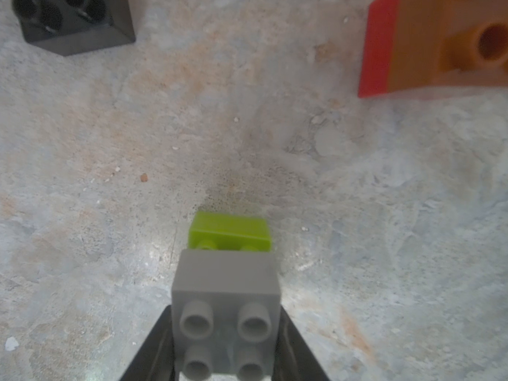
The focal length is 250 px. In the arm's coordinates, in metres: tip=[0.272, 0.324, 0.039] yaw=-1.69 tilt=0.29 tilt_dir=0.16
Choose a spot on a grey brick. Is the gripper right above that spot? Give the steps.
Grey brick: at (226, 284)
Going straight down, the gripper lands at: (224, 313)
Gap right in the picture ≈ 0.002 m
Gap up in the picture ≈ 0.022 m
Picture right, in the arm's axes = (cos(yaw), sin(yaw)) = (cos(-1.69), sin(-1.69)) = (-0.119, -0.993)
Picture up, in the arm's axes = (-sin(yaw), cos(yaw)) = (0.993, -0.119)
Move = gap right · picture right + gap up · picture up = 0.002 · (-0.119, -0.993) + 0.022 · (0.993, -0.119) = (0.022, -0.005) m
Goal = tip + move = (0.272, 0.324) + (0.022, -0.005) = (0.294, 0.319) m
Distance to move = √(0.022² + (-0.005)²) = 0.023 m
Lined up (within 0.02 m)? 0.023 ≥ 0.02, so no
